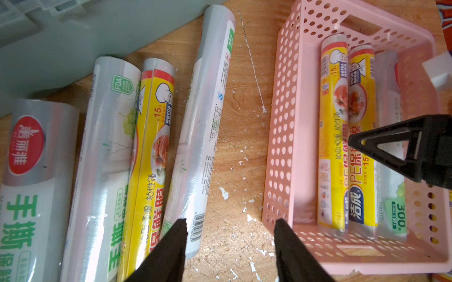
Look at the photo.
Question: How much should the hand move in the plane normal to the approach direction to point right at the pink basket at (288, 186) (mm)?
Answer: Go 70 mm right and 44 mm down.

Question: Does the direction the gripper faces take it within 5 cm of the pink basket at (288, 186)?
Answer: no

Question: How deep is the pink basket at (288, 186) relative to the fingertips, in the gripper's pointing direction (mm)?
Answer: 78 mm ahead.

